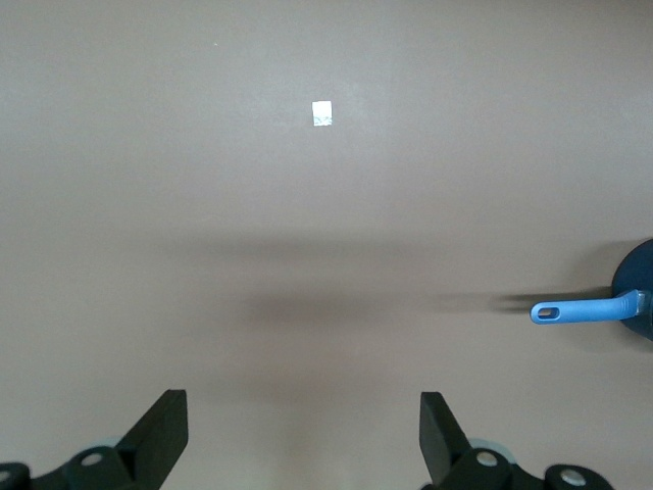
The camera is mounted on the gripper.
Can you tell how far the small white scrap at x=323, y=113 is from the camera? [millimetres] 525
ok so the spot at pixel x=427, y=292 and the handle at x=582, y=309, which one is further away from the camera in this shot spot at pixel x=427, y=292
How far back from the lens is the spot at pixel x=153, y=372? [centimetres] 59.4
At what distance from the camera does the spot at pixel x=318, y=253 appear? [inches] 22.2
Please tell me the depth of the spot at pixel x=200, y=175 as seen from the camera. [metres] 0.534
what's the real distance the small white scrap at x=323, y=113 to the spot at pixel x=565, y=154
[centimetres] 34.2
